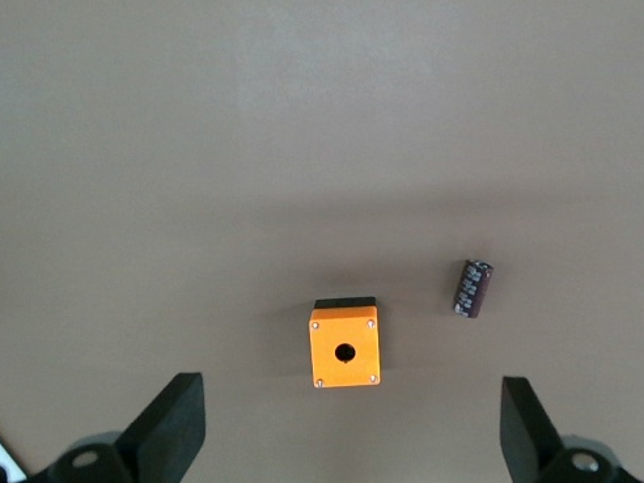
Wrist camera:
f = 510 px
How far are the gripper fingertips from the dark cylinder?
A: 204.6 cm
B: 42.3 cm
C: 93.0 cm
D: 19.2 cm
B
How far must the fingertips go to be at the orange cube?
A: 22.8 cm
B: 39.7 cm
B
